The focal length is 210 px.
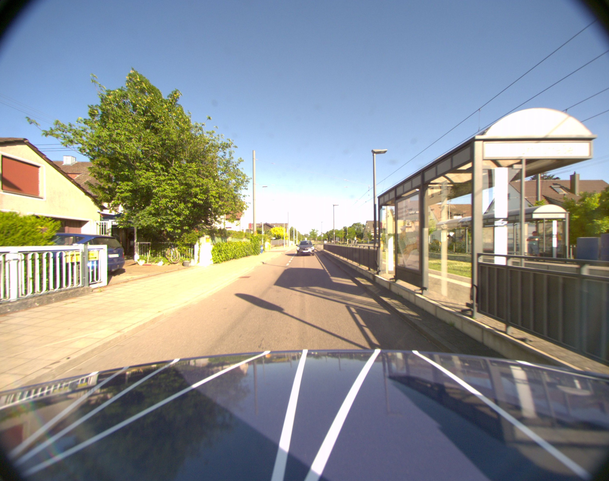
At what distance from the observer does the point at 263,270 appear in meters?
12.4

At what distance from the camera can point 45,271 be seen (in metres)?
4.95

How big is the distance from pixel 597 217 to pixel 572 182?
56.8 feet

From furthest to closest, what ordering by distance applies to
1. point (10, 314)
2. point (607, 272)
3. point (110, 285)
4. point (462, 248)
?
1. point (462, 248)
2. point (607, 272)
3. point (110, 285)
4. point (10, 314)

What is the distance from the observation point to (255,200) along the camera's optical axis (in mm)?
22032

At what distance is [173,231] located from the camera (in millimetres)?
11231

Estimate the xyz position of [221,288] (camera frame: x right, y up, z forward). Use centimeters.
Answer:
(-308, -167, 780)

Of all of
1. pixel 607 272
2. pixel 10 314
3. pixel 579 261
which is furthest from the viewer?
pixel 579 261

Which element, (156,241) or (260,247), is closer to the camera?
(156,241)

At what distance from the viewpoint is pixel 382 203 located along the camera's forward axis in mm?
6824

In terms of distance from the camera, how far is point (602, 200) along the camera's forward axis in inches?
796

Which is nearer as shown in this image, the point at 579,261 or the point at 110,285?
the point at 110,285

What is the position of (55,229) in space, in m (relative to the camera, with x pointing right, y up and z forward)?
(-6.17, 0.34, 5.28)

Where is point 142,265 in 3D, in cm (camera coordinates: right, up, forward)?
(-854, -120, 1119)

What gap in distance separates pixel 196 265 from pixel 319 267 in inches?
272

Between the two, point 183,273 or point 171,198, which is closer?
point 171,198

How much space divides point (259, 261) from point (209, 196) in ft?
25.1

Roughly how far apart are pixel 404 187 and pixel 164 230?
10.1 metres

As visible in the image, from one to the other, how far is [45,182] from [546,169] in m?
15.8

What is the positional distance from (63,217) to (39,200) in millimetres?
1163

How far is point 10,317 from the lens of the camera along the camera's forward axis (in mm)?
4104

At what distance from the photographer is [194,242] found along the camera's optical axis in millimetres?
11345

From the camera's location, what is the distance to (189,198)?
10.1 m
